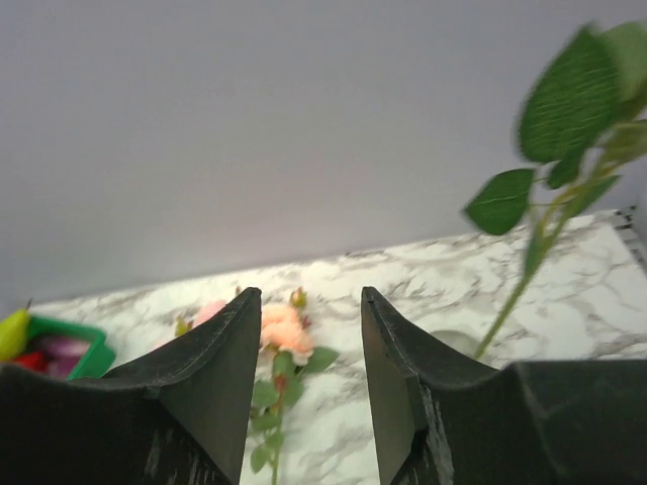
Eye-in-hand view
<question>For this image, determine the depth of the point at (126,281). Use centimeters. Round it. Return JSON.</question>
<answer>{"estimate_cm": 78}</answer>
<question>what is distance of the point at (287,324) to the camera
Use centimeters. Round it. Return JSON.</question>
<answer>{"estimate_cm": 56}</answer>
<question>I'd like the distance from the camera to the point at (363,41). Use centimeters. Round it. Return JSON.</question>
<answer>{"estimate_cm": 45}</answer>
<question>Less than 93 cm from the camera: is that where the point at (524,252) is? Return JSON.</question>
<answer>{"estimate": true}</answer>
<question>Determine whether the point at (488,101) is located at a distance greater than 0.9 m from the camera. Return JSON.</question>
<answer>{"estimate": false}</answer>
